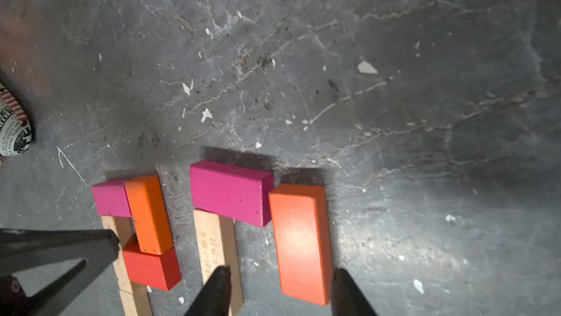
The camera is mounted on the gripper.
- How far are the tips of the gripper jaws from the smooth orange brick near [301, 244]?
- Measured at the fingertips, my distance to the smooth orange brick near [301, 244] is 5 cm.
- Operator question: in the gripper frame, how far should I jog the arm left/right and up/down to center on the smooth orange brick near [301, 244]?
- The in-plane displacement from the gripper axis to the smooth orange brick near [301, 244] amounts to 1 cm right and 3 cm down.
